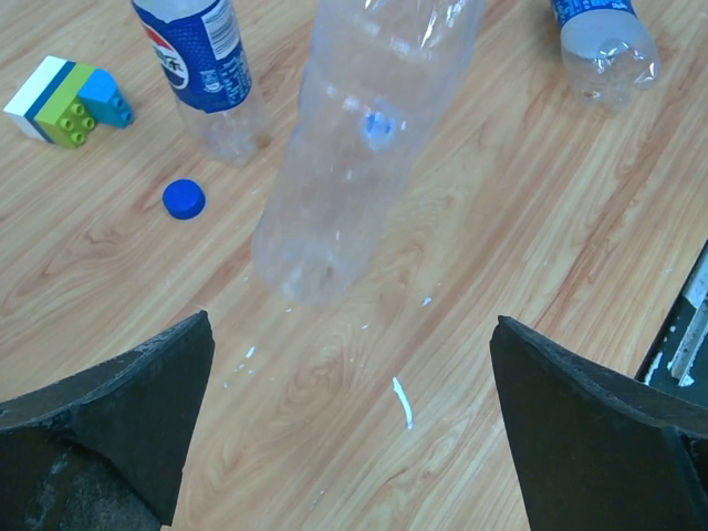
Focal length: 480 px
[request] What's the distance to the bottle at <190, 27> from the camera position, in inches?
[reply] 10.7
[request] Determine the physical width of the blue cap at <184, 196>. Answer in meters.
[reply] 0.029
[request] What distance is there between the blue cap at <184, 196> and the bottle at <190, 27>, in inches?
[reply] 5.0
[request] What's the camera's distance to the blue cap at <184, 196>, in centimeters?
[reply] 36.0
